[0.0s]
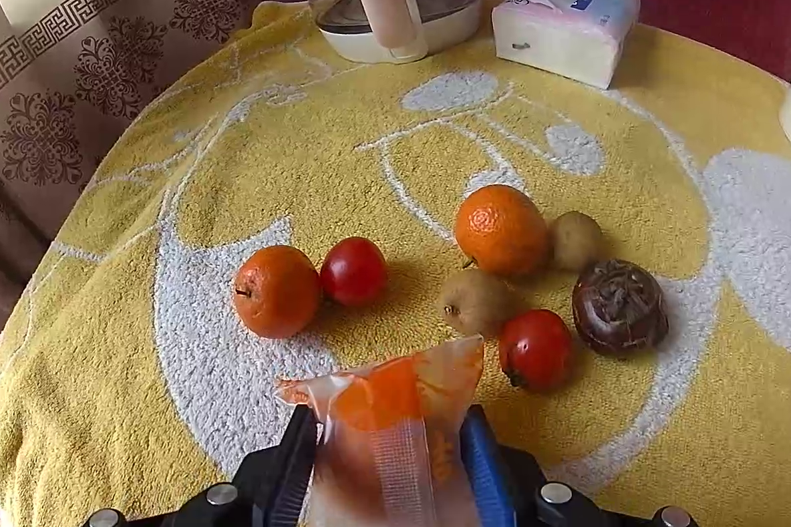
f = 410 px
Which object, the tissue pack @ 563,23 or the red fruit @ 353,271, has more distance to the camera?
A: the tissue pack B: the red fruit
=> A
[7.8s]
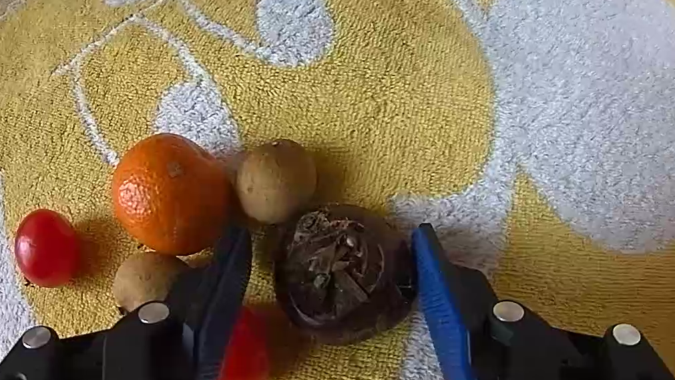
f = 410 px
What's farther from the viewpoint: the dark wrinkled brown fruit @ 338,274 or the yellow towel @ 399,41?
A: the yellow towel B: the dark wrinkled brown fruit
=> A
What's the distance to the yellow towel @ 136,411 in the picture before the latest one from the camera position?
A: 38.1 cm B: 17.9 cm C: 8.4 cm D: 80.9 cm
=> B
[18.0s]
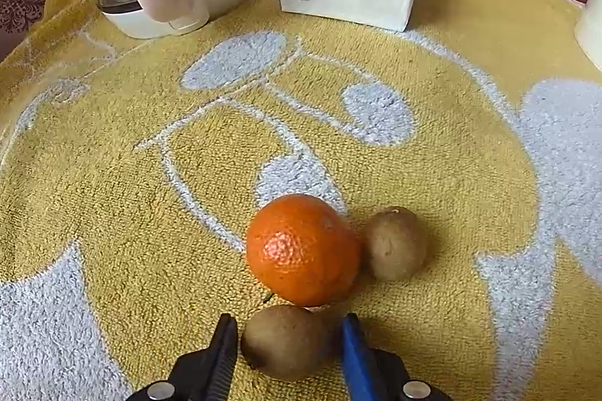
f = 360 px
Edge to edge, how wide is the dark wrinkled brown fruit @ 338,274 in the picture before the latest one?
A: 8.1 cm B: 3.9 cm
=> B
